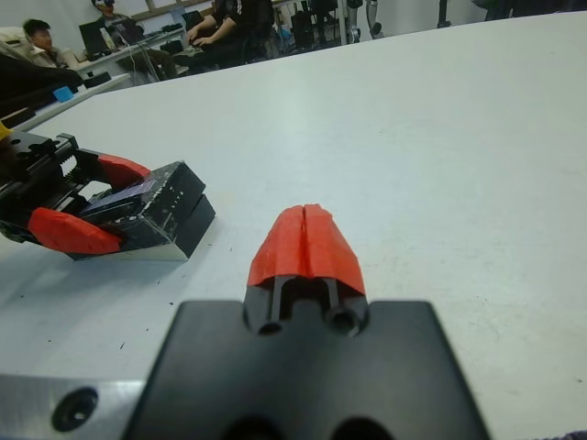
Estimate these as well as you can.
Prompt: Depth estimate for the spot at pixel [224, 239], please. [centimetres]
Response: Approximately 18.4 centimetres.

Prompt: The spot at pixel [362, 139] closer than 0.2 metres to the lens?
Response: Nope.

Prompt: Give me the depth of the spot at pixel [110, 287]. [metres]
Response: Depth: 0.174 metres.

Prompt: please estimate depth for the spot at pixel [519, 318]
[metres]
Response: That's 0.108 metres.

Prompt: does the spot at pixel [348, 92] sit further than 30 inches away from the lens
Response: Nope.

